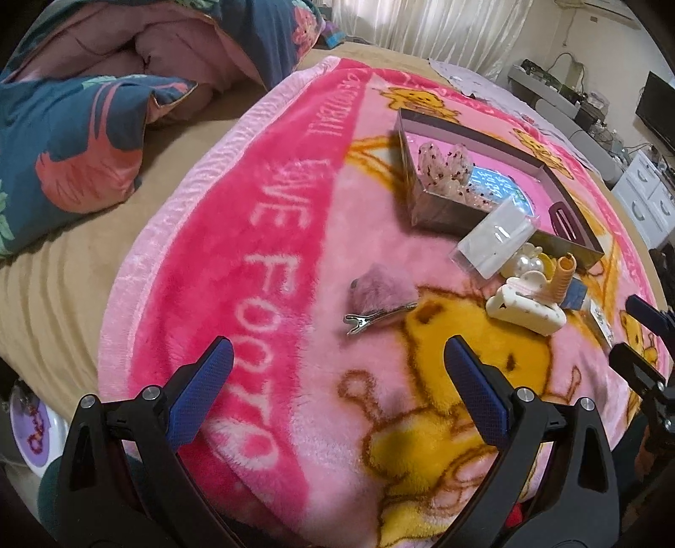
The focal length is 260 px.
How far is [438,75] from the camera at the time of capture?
839 millimetres

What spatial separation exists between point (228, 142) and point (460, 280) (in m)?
0.291

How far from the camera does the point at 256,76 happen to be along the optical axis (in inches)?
13.14

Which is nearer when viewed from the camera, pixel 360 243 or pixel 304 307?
pixel 304 307

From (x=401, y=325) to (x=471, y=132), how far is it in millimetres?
357

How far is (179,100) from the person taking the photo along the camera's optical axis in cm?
25.2

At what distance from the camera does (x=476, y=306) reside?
0.178 metres

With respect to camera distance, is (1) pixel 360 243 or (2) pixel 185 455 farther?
(1) pixel 360 243

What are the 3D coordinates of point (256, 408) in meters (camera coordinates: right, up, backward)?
(-0.046, -0.079, -0.127)

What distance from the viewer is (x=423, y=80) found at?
56.1 centimetres

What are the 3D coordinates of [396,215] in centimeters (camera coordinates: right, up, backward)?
(5.6, 5.0, -23.5)

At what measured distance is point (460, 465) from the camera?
11.6 centimetres

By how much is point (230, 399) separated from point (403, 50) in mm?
2892

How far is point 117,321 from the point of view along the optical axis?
11.6 cm

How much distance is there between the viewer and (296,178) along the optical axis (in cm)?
25.2

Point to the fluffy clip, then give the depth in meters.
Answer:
(380, 302), 0.150 meters

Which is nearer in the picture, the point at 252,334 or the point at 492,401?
the point at 492,401

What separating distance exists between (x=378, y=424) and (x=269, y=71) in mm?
474
